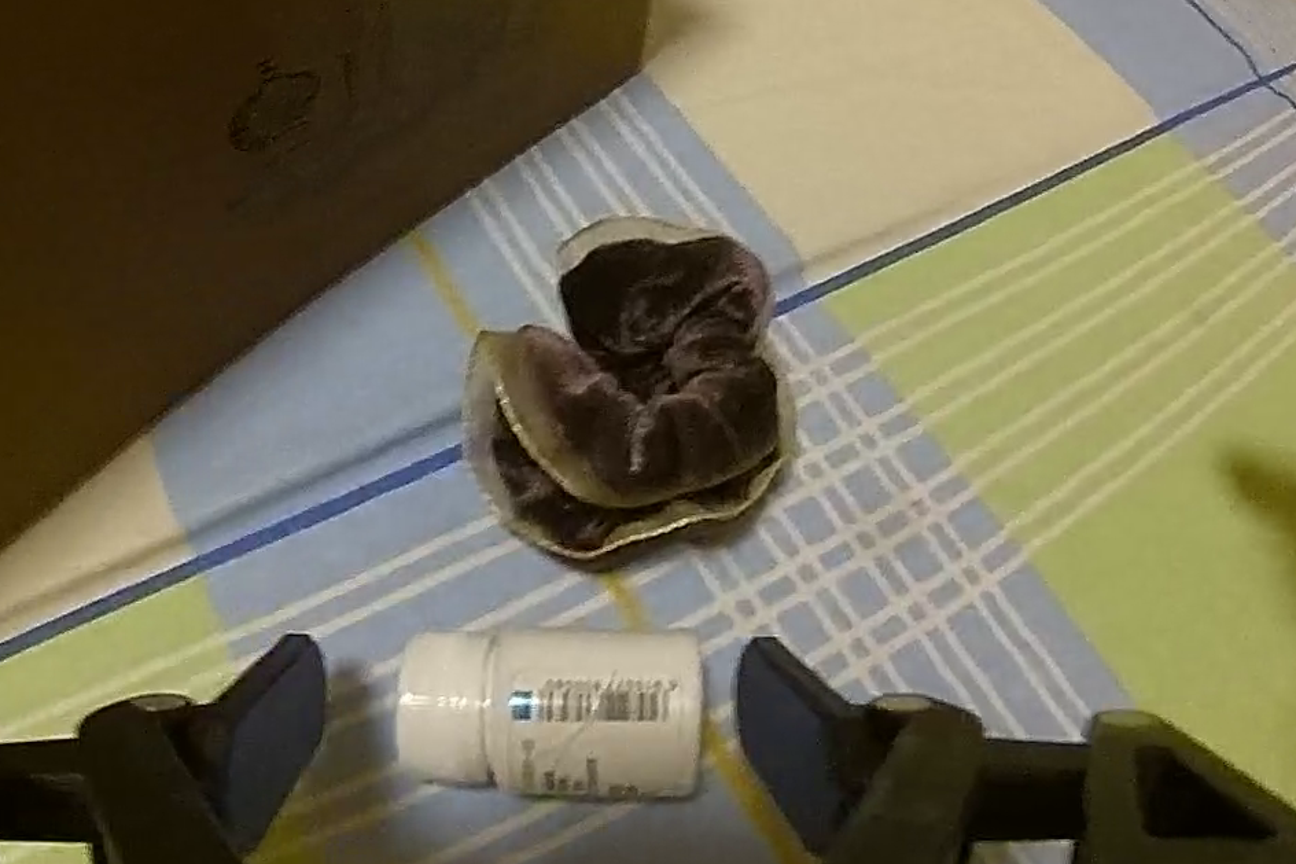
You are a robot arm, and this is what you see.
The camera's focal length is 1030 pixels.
Query: Work out whether the brown cardboard box at (58, 183) or the checked tablecloth at (1046, 416) is the more distant one.
Result: checked tablecloth
Query: Ignore everything else; how wide is the dark velvet scrunchie at (634, 403) in centimetres? Just the number.
Result: 5.9
Query: Is the dark velvet scrunchie at (634, 403) nearer to the camera than the small white bottle at (552, 728), or the other way round?
Result: small white bottle
Query: What is the maximum extent of the small white bottle at (552, 728) in centimetres? Just the number.
Result: 4.7
Query: Estimate, in the real 3D scene, the distance from the small white bottle at (552, 728) to the checked tablecloth at (1046, 416). Measure in centimetres. Just the number.
Result: 13.3
